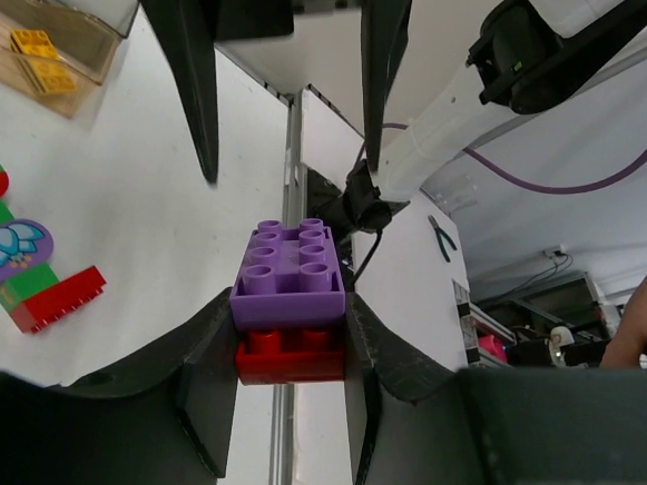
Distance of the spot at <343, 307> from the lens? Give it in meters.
0.122 m or so.

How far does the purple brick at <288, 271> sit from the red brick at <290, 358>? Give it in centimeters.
Straight line: 2.6 cm.

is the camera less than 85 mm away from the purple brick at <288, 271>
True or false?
false

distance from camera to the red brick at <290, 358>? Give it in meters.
The depth is 0.125 m.

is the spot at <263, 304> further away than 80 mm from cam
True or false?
true

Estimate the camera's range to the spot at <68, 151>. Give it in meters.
Roughly 0.416 m.

